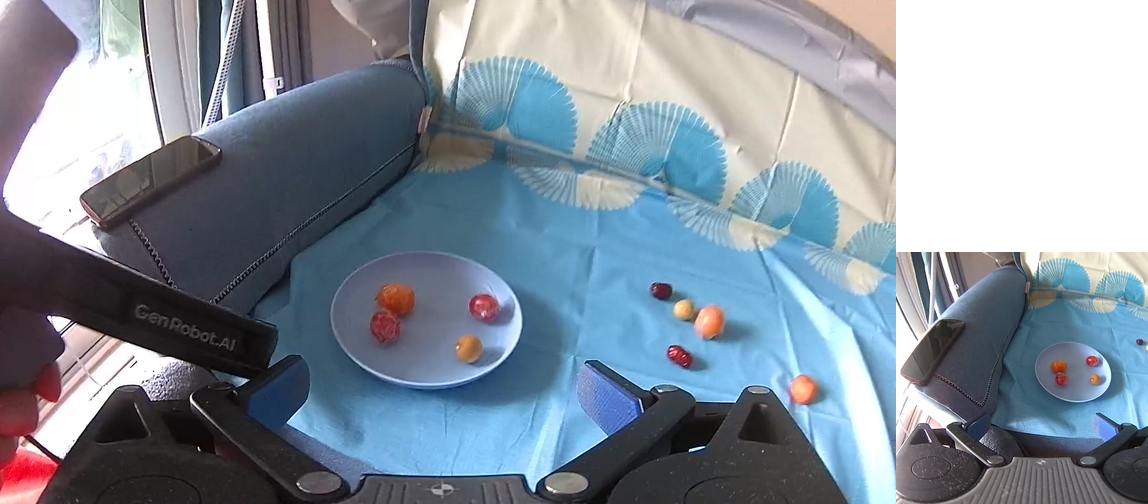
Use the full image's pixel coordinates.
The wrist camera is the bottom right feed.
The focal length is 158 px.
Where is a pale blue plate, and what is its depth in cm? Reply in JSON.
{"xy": [1068, 391], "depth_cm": 37.0}
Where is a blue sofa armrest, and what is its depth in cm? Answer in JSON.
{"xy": [984, 323], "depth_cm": 34.4}
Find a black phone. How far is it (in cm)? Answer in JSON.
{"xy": [933, 349], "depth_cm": 23.8}
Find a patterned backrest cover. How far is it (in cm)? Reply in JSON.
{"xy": [1110, 277], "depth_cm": 57.0}
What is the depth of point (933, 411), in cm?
25.2
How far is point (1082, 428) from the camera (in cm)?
31.8
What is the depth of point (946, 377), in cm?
23.3
